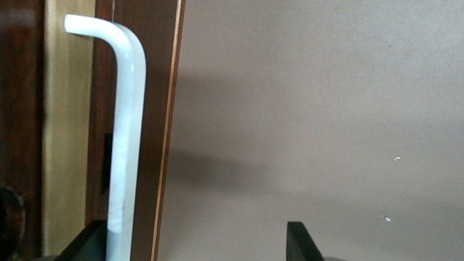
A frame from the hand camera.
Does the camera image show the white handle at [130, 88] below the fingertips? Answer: No.
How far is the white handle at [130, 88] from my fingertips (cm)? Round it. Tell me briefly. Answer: Around 9 centimeters, I'd say.
